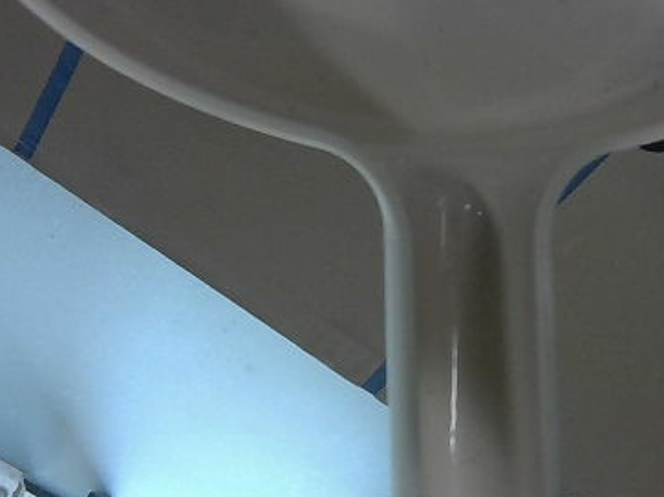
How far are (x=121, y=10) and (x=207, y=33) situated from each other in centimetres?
1.9

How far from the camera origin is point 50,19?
6.63 inches

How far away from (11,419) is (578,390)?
5.107ft

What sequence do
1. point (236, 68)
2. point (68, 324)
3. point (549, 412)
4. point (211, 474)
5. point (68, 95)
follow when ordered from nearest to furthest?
point (549, 412), point (236, 68), point (68, 95), point (68, 324), point (211, 474)

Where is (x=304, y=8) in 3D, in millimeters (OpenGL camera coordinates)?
(-6, 58, -208)

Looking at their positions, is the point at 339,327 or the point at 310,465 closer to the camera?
the point at 339,327

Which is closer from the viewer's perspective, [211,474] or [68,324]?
[68,324]

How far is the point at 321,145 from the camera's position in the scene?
0.537 ft

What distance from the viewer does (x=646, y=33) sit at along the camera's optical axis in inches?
8.00

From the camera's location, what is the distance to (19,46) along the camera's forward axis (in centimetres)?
44.8

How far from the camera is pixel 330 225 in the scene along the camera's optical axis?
0.456 m

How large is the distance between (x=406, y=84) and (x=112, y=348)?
4.843 feet

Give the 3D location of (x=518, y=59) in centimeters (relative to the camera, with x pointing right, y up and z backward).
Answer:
(4.6, 4.7, -20.6)

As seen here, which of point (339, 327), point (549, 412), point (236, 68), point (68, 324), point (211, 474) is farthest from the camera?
point (211, 474)

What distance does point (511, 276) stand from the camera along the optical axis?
0.145m

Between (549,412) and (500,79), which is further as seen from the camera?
(500,79)

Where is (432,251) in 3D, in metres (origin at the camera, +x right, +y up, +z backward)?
(0.018, 0.000, -0.149)

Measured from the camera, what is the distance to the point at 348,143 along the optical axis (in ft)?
0.519

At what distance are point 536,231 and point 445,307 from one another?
0.021 m

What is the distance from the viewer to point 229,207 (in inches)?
18.32

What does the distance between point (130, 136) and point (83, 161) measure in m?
0.034

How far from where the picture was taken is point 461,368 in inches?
5.59

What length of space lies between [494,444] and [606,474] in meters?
0.395
